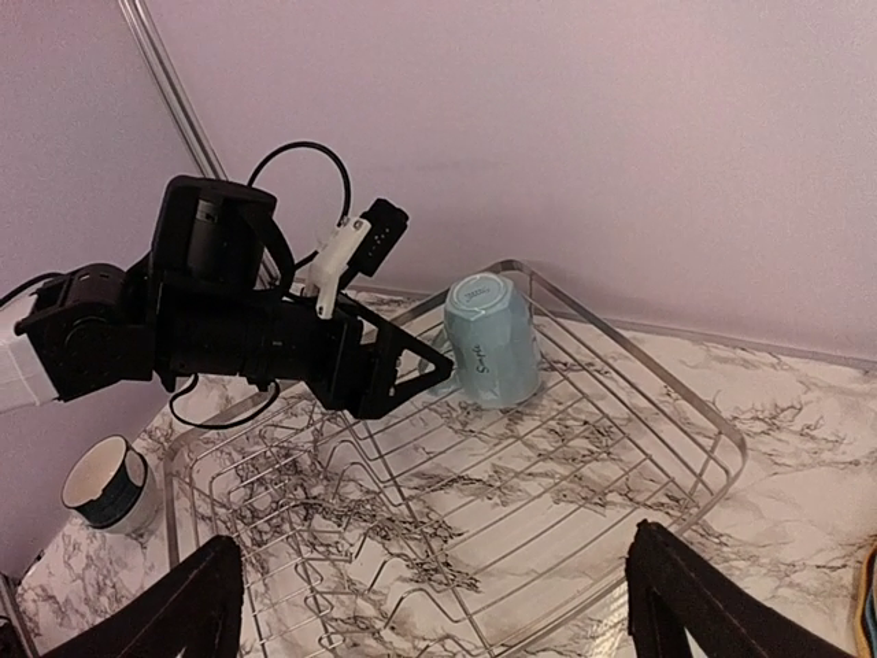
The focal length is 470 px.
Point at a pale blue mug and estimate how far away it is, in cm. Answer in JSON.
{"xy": [488, 321], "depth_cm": 38.2}
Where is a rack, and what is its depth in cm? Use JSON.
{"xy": [448, 527], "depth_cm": 39.1}
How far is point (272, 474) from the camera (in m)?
0.490
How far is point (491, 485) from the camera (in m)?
0.411
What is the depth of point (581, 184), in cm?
44.3
